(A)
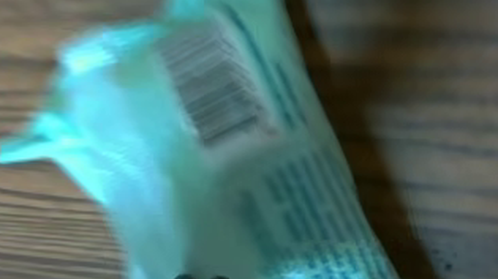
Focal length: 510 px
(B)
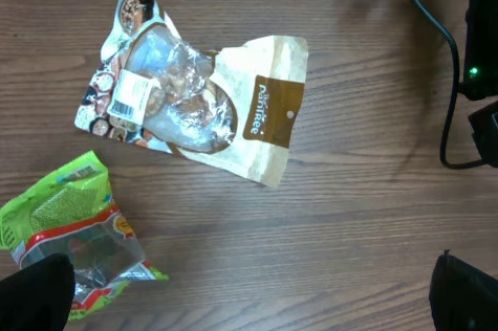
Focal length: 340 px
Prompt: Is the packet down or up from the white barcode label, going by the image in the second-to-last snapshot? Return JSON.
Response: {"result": "down"}

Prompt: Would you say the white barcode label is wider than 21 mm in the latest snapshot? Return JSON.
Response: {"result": true}

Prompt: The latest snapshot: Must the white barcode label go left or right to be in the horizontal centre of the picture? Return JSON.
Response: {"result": "right"}

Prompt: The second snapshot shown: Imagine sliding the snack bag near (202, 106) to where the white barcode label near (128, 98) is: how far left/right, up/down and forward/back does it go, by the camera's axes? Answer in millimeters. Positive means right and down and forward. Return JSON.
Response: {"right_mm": -73, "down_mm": -5, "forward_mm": -15}

